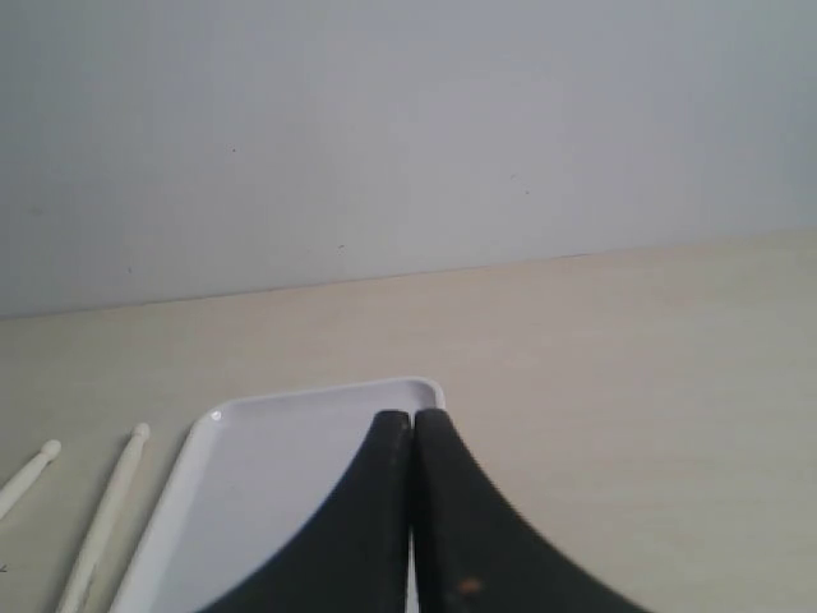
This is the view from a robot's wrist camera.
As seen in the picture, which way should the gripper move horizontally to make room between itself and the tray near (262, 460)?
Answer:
Right
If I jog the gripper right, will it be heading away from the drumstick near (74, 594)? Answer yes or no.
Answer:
Yes
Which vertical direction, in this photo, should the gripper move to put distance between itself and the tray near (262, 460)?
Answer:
Up
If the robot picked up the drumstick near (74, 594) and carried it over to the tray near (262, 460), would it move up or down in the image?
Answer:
Up
